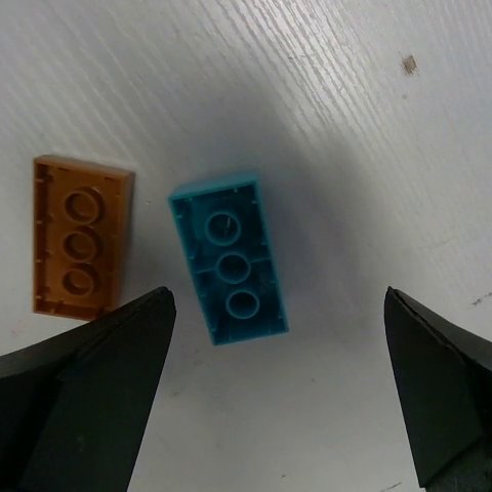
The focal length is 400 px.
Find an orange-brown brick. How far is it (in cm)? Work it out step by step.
Location: (82, 197)
Edges: (34, 234), (124, 243)
Apparent size = sqrt((124 - 34)^2 + (243 - 234)^2) = 90 px
Actual size ≈ 3.4 cm
Distance from the camera = focal length * actual size / apparent size = 400 * 3.4 / 90 = 15.1 cm
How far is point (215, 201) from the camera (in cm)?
14.7
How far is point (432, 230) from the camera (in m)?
0.178
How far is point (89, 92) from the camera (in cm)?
14.5
